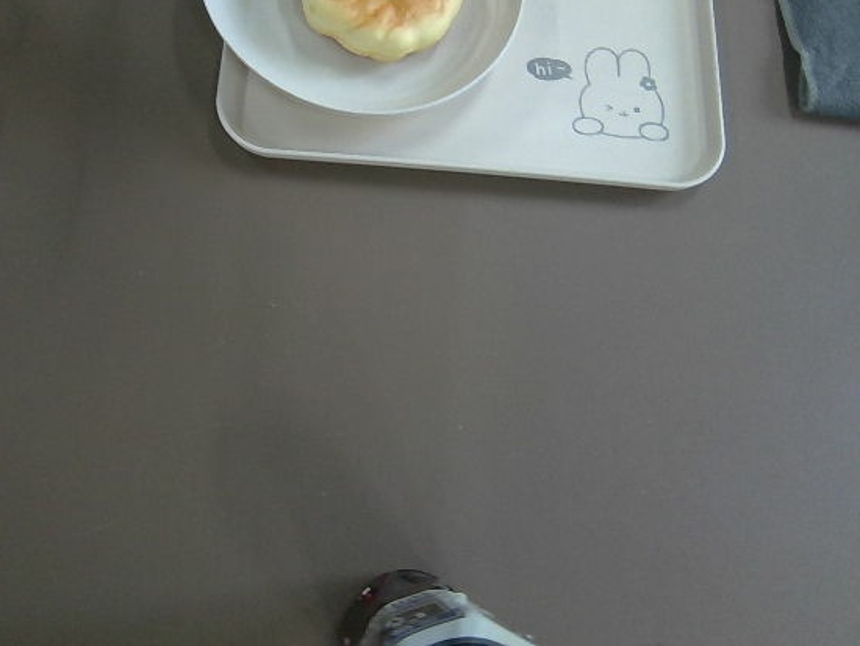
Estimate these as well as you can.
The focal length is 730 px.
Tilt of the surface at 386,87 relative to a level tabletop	4 deg
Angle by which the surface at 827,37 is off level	3 deg
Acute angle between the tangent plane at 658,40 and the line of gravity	90 deg
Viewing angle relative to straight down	15 deg
